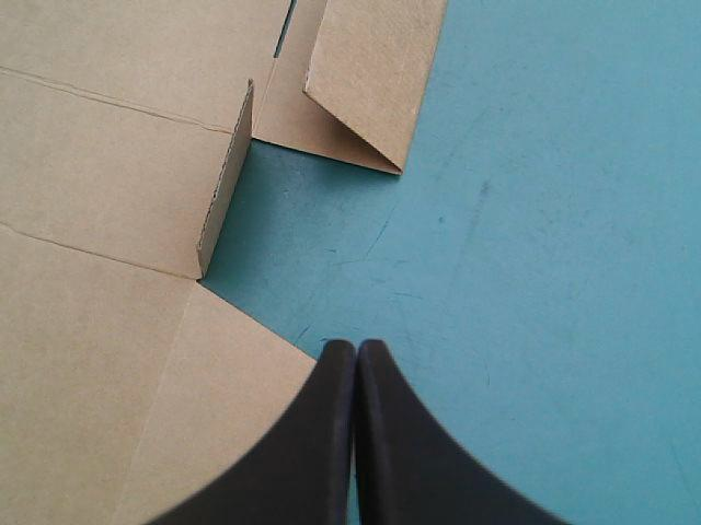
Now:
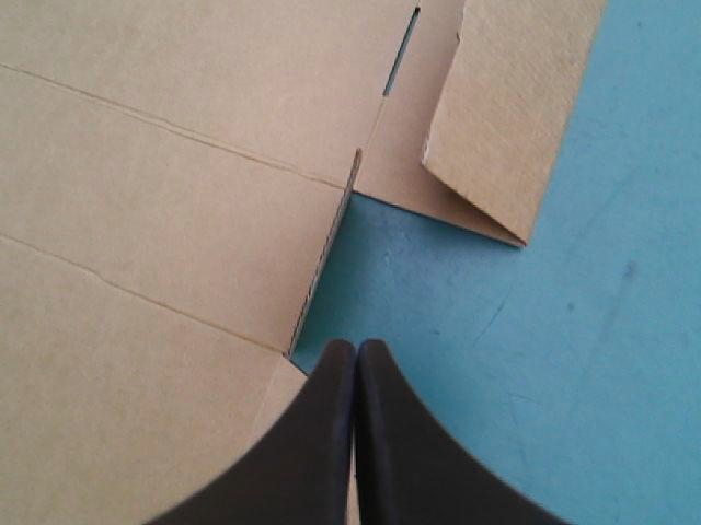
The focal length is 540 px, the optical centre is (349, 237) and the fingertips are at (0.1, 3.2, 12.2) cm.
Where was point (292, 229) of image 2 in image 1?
[199, 173]
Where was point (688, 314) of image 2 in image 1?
[532, 218]
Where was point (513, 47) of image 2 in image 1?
[375, 4]
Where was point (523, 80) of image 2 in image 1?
[386, 33]
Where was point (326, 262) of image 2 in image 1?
[232, 199]
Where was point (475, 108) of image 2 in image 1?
[348, 51]
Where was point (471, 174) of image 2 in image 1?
[348, 105]
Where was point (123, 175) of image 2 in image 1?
[30, 136]
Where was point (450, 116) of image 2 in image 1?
[326, 55]
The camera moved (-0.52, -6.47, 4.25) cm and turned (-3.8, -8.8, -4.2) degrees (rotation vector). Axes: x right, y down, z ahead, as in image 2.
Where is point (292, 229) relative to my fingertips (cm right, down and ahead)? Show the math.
In image 1: (199, 173)
Lens distortion: small
With the camera's turn undone = (199, 173) rotated by (3.8, 8.8, 4.2) degrees = (290, 131)
Parallax in y = 131 - 229 = -98 px
Pixels from centre = 131 - 237 = -106 px
Depth = (focal length * move down - pixels from centre * move ahead) / parallax = (540 * (-6.47) - (-106) * 4.25) / (-98) = (-3493.8 - (-450.5)) / (-98) = -3043.3 / (-98) = 31.1 cm
Right of the camera = (x - centre x) * depth / focal length = (292 - 349) * 31.1 / 540 = -3.3 cm
Down from the camera = (y - centre y) * depth / focal length = (229 - 237) * 31.1 / 540 = -0.5 cm
Offset = (right, down, depth) - fingertips = (-3.3, -0.5, 31.1) - (0.1, 3.2, 12.2) = (-3.4, -3.7, 18.9) cm
Is that point where the fingertips would close? no
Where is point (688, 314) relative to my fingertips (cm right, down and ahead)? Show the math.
In image 1: (532, 218)
Lens distortion: small
With the camera's turn undone = (532, 218) rotated by (3.8, 8.8, 4.2) degrees = (634, 197)
Parallax in y = 197 - 314 = -117 px
Pixels from centre = 197 - 237 = -40 px
Depth = (focal length * move down - pixels from centre * move ahead) / parallax = (540 * (-6.47) - (-40) * 4.25) / (-117) = (-3493.8 - (-170)) / (-117) = -3323.8 / (-117) = 28.4 cm
Right of the camera ~ 17.6 cm
Down from the camera ~ 4.0 cm
Offset = (right, down, depth) - fingertips = (17.6, 4.0, 28.4) - (0.1, 3.2, 12.2) = (17.5, 0.8, 16.2) cm
Is that point where the fingertips would close? no
